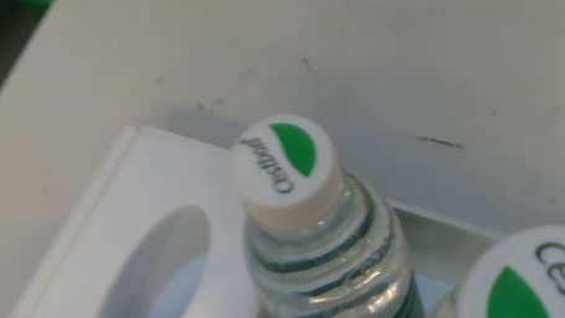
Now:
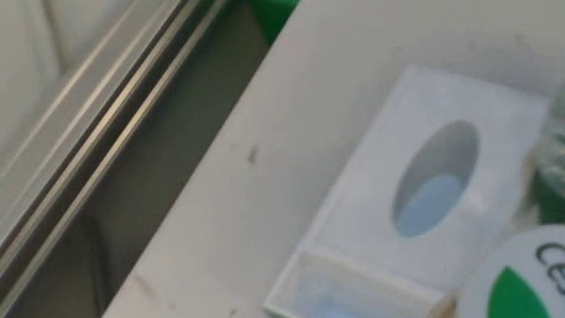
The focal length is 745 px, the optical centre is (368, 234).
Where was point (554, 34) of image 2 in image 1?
[348, 54]
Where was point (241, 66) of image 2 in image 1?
hidden
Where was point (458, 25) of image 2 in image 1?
[234, 45]
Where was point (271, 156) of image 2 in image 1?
out of view
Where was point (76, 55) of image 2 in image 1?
out of view
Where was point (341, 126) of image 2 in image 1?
[87, 188]
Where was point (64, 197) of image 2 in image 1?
out of view
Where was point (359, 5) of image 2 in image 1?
[116, 21]
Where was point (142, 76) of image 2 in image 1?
out of view
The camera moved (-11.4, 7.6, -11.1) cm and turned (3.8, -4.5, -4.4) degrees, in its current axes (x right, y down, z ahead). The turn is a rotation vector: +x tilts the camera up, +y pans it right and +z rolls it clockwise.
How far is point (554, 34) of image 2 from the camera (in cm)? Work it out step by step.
Match in image 1: (348, 54)
Lens distortion: small
With the camera's turn undone = (348, 54) rotated by (-3.8, 4.5, 4.4) degrees = (418, 107)
Shift in x = 418 - 554 = -136 px
Pixels from centre = 418 - 368 = 50 px
Depth = (focal length * move right - pixels from centre * move ahead) / shift = (745 * (-11.4) - 50 * (-11.1)) / (-136) = (-8493 - (-555)) / (-136) = -7938 / (-136) = 58.4 cm
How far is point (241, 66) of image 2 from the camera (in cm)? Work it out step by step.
Match in image 1: hidden, so can't triangulate
Depth by eye ~ 90.1 cm
